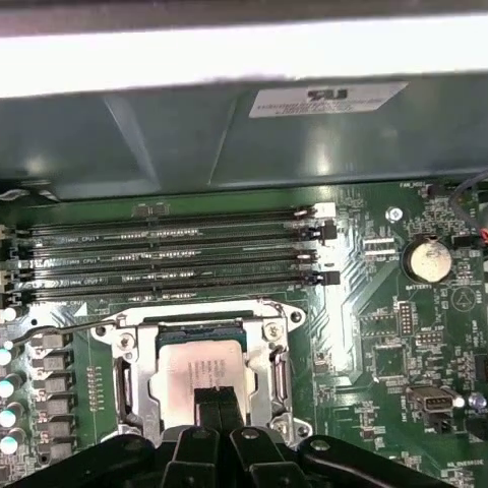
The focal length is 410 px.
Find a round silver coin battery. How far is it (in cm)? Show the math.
Pixel: (425, 260)
Endpoints: (405, 261), (451, 261)
Apparent span = 451 - 405 = 46 px
Actual span ≈ 2.2 cm
Distance = focal length × actual span / apparent span = 410 × 2.2 / 46 = 19.6 cm
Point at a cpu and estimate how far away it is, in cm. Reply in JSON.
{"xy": [198, 366], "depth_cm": 18.6}
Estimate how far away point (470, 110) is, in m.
0.100
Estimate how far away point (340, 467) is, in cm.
10.0
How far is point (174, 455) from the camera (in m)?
0.099
